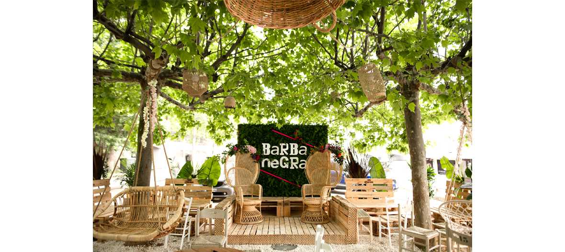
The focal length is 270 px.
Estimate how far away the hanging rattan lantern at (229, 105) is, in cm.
558.6
